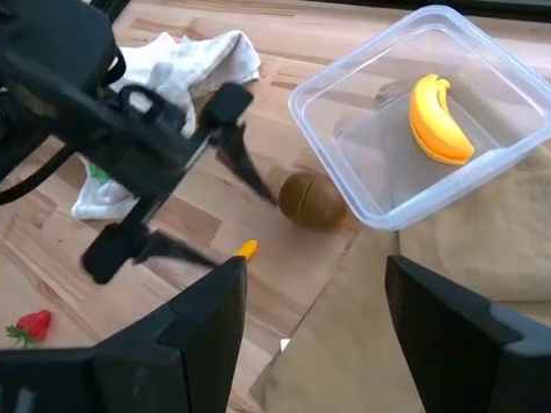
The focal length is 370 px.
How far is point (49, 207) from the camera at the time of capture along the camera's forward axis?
21.39 inches

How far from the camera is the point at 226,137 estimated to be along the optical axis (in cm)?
33.3

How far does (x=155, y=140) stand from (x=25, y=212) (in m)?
0.414

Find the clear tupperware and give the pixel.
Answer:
(428, 127)

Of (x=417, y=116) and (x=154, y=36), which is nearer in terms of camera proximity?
(x=417, y=116)

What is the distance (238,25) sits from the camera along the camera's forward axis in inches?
21.42

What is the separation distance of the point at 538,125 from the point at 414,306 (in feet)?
1.072

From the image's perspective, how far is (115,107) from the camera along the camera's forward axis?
27.2 centimetres

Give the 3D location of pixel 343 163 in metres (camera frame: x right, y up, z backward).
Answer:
(0.071, 0.045, -0.388)

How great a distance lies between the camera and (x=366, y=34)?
445 millimetres

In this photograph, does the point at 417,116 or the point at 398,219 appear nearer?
the point at 398,219

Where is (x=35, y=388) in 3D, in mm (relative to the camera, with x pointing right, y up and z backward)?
(-23, -18, -37)

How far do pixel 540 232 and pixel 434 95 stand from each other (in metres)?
0.148

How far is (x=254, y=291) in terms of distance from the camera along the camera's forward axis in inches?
14.55

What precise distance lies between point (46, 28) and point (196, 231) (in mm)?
244

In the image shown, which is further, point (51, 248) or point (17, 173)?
point (17, 173)

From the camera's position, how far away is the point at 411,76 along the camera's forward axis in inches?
15.51

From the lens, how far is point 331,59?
0.452 metres
